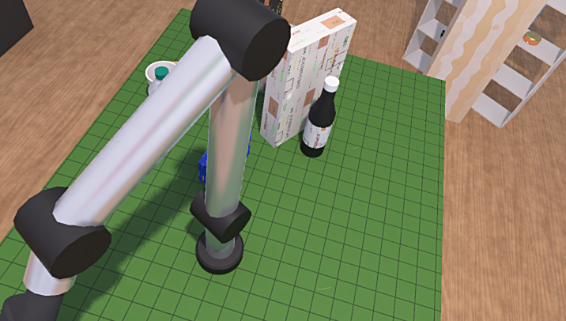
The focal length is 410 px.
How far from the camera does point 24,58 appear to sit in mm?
2325

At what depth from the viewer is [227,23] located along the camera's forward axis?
389mm

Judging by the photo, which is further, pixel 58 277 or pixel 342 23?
pixel 342 23

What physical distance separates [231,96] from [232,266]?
438 millimetres

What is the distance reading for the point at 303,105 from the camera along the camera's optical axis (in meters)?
0.966

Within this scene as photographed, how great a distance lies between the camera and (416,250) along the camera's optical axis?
0.903 m

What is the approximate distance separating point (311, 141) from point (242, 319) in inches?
16.61

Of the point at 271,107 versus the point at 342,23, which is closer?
the point at 342,23

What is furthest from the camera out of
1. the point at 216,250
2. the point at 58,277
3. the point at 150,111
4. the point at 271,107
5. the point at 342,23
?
the point at 271,107

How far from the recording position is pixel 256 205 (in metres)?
0.915

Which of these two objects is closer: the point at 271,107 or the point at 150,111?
the point at 150,111

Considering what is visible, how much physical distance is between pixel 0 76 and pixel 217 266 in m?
2.133

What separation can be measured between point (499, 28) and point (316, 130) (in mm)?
1521

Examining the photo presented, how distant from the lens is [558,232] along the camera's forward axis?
209.6cm

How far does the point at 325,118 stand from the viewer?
90.1cm

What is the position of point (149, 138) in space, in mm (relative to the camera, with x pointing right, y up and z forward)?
(-139, 23, 422)

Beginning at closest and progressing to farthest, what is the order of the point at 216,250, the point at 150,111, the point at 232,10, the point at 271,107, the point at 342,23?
the point at 232,10 < the point at 150,111 < the point at 216,250 < the point at 342,23 < the point at 271,107

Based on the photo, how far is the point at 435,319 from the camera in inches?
32.20

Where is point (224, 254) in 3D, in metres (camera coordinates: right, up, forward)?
(-0.112, -0.182, 0.785)

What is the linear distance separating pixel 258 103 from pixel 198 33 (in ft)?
2.262

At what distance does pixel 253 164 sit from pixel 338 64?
12.26 inches

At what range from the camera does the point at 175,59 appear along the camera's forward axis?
1160 mm

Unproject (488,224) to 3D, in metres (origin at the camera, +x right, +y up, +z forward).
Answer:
(1.037, -0.325, 2.068)
